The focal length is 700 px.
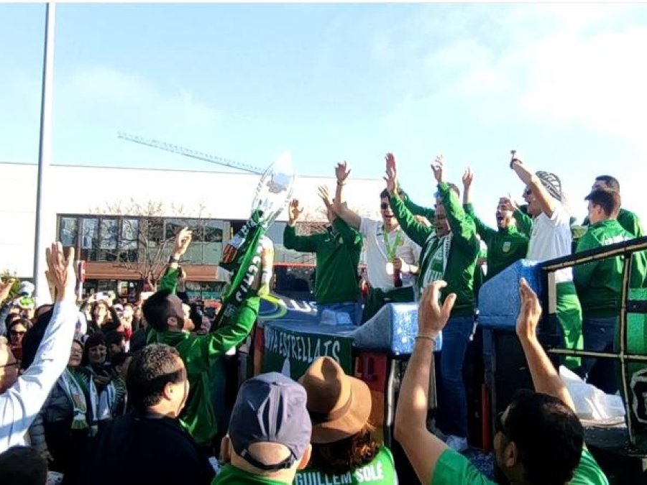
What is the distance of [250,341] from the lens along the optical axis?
605 cm

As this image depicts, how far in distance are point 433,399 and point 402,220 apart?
2.05 m

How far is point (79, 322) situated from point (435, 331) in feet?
12.6

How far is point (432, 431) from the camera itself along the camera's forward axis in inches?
164

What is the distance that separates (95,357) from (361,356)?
260cm

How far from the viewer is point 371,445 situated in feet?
7.83

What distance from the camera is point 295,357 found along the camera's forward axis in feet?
15.2

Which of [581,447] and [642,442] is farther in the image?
[642,442]

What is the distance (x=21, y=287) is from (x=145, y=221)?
27670mm

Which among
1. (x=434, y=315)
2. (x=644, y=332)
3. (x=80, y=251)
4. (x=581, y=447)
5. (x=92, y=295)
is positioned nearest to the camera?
(x=581, y=447)

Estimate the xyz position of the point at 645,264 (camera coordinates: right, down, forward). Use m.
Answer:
(1.93, 0.13, 4.12)

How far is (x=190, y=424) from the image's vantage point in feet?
13.1

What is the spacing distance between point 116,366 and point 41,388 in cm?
290

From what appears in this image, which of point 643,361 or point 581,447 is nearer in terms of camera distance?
point 581,447

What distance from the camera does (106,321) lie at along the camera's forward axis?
9358mm

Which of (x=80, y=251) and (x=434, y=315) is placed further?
(x=80, y=251)

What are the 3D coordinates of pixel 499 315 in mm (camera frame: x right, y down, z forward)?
(916, 381, 3610)

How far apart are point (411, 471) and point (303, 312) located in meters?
2.51

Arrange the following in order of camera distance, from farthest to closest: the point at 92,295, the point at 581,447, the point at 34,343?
the point at 92,295, the point at 34,343, the point at 581,447

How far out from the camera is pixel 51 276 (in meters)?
3.46

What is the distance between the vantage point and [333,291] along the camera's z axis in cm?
688

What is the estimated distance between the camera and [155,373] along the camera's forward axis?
274 centimetres

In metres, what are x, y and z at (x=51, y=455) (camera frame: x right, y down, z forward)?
(-1.58, 1.24, 4.15)
